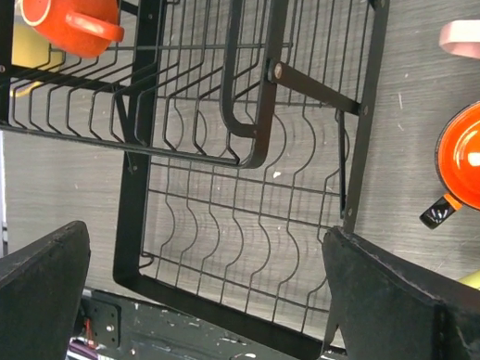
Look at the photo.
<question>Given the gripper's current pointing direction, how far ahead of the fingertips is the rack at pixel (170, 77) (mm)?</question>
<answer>366 millimeters</answer>
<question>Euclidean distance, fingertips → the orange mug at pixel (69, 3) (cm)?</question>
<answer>24 centimeters</answer>
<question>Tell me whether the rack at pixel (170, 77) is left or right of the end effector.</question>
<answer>left</answer>
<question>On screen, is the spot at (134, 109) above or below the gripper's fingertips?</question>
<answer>above</answer>
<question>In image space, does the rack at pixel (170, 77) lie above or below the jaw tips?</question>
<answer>above</answer>
